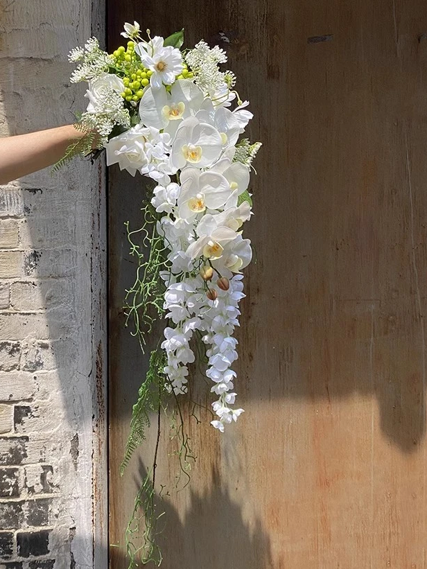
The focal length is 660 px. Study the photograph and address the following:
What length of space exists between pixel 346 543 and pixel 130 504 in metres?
0.70

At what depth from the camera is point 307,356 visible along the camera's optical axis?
6.82 feet

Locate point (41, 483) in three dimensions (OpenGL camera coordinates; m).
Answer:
(-0.50, -0.57, -1.92)

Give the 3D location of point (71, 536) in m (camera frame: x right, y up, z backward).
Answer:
(-0.42, -0.74, -1.96)

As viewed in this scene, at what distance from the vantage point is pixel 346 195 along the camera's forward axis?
2.05 m

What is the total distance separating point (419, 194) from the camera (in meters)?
2.08

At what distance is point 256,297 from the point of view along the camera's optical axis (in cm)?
205

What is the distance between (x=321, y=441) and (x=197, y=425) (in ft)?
1.31

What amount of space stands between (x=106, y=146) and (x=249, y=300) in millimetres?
847

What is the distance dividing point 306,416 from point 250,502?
32 cm

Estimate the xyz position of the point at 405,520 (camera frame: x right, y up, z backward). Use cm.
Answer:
(62, -76, -215)

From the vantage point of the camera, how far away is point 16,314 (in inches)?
74.1

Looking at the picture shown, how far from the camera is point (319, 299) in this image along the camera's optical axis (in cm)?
207

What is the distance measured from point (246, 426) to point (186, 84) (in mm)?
1149

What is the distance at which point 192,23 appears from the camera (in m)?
1.95

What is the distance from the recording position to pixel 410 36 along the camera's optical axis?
2.04 metres

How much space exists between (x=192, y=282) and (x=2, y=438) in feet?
2.90

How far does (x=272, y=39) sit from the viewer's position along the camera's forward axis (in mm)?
1993
